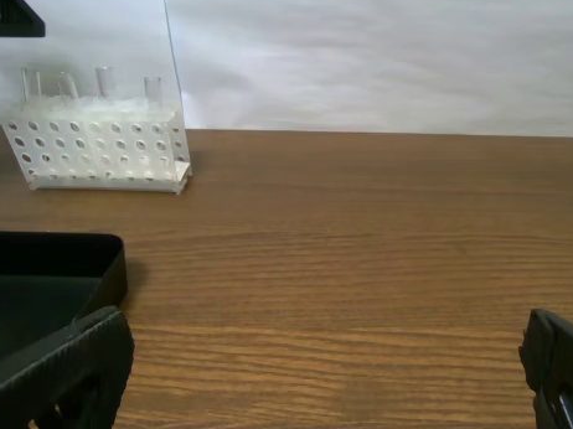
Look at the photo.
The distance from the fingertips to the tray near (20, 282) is 351 millimetres.
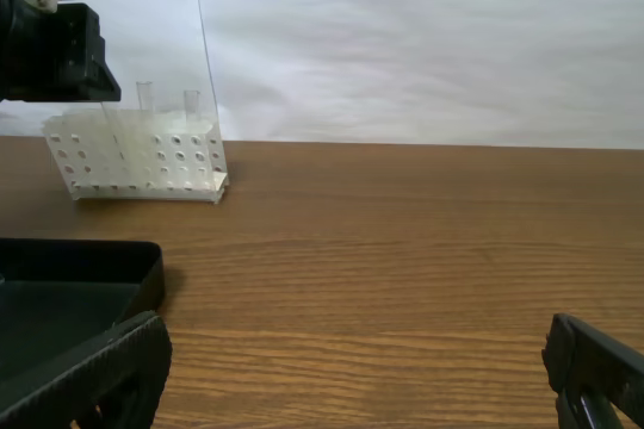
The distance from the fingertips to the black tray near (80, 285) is 343 millimetres.
